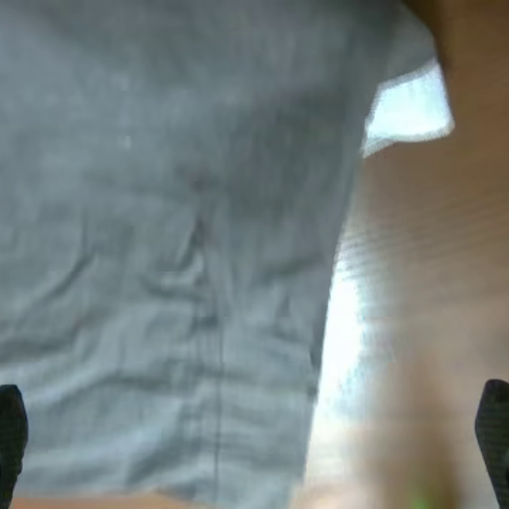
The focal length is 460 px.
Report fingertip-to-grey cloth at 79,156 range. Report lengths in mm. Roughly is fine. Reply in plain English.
I estimate 145 millimeters.

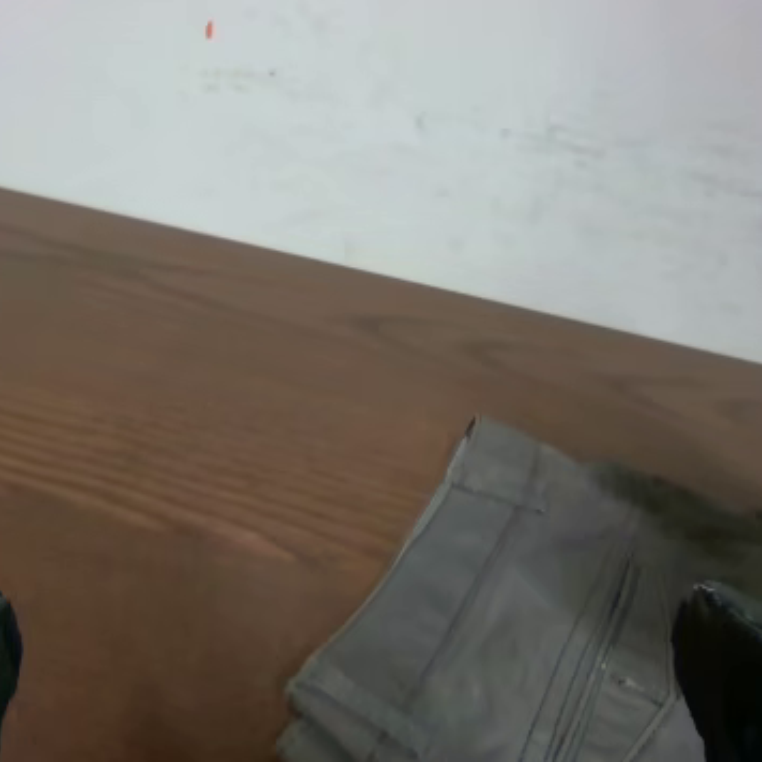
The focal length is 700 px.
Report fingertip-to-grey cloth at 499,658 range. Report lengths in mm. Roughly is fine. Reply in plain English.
I estimate 228 millimeters.

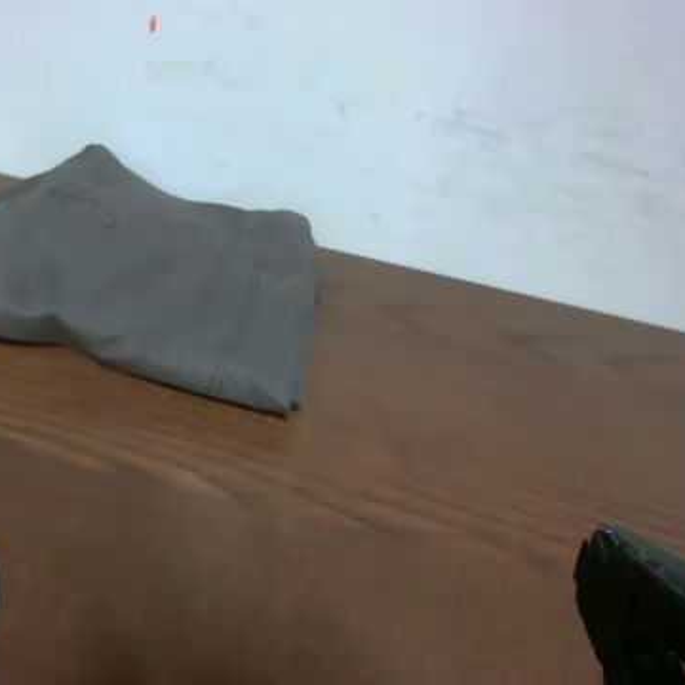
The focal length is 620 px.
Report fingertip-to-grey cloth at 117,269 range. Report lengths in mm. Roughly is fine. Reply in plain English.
I estimate 366 millimeters.

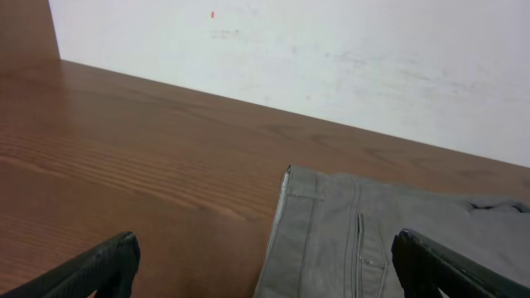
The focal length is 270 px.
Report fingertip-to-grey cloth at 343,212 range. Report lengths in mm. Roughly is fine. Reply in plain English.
I estimate 288 millimeters.

